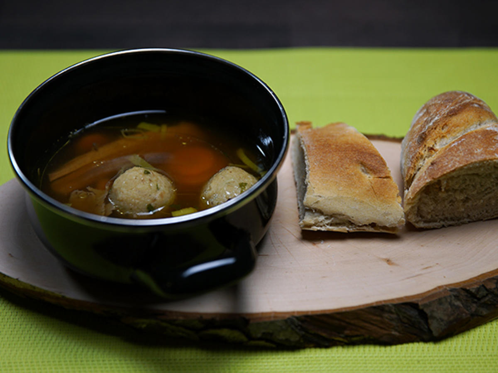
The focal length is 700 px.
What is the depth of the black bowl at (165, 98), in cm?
40.9
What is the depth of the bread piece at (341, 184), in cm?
44.0
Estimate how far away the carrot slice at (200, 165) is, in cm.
45.2
